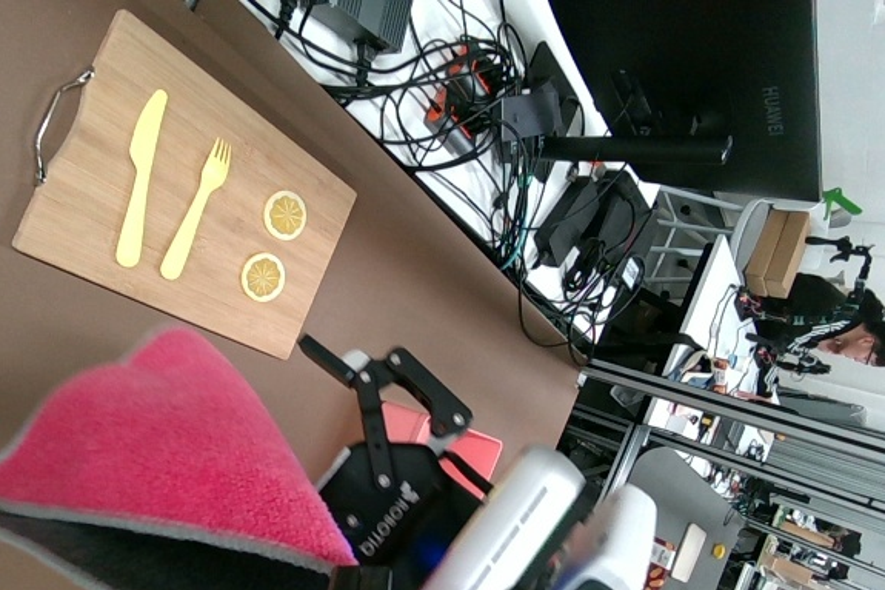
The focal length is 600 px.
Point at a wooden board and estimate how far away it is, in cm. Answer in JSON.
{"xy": [73, 219], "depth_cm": 56.3}
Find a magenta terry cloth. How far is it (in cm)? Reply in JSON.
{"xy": [157, 442], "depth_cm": 20.3}
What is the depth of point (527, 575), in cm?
21.2
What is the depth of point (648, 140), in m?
0.958
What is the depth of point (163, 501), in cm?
18.6
